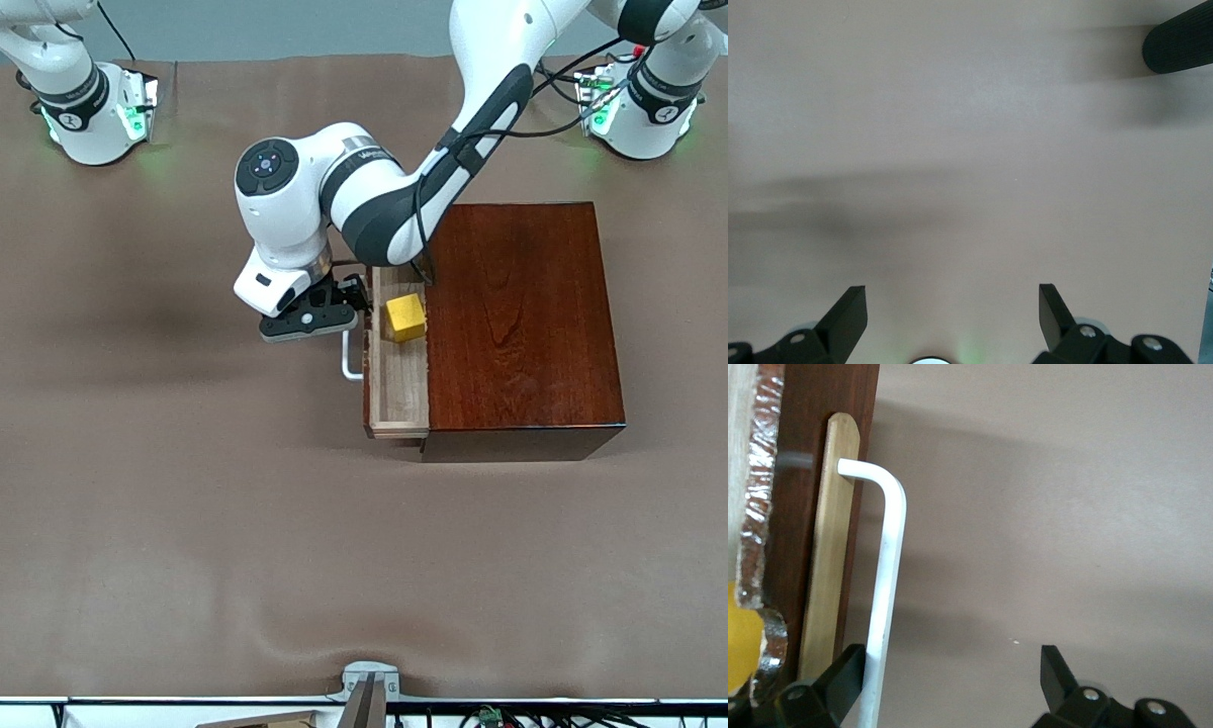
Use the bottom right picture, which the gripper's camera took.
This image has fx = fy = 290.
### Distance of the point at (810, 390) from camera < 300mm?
Yes

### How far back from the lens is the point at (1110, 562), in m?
0.274

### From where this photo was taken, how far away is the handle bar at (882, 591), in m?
0.132

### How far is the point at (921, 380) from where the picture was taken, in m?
0.272

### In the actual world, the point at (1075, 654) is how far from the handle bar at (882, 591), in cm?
21.9

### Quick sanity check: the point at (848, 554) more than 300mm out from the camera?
No

